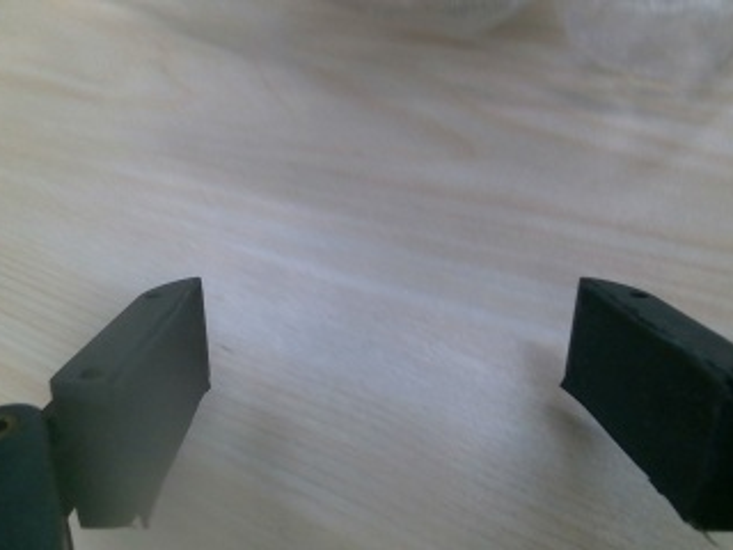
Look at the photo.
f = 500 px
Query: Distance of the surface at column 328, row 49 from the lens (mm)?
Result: I'd say 167 mm.
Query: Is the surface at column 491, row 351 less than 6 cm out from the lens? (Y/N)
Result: N
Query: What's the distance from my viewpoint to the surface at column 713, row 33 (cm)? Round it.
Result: About 16 cm from the camera.
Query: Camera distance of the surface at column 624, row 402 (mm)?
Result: About 82 mm.
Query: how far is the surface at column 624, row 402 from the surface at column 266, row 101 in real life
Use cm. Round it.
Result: About 13 cm apart.
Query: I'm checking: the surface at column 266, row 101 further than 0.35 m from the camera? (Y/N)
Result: N
